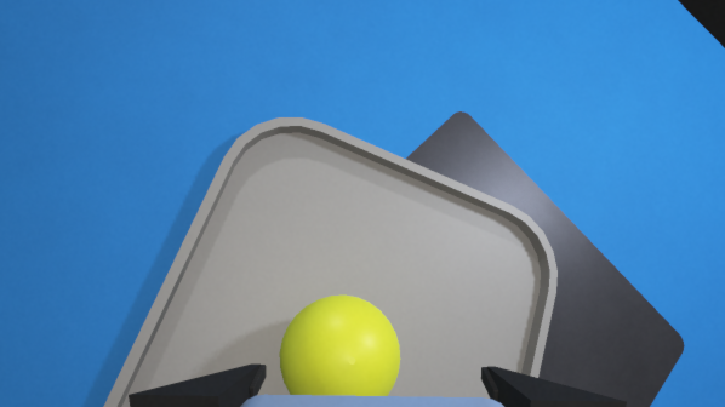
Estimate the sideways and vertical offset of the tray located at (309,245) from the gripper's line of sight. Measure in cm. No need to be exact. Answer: left by 5; up by 3
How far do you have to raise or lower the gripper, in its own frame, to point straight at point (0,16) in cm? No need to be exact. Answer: up by 18
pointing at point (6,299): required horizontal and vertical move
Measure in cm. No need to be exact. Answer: left by 22; up by 0
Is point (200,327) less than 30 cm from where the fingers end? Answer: yes
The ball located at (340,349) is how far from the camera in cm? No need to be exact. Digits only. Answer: 21
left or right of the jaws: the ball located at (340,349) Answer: left
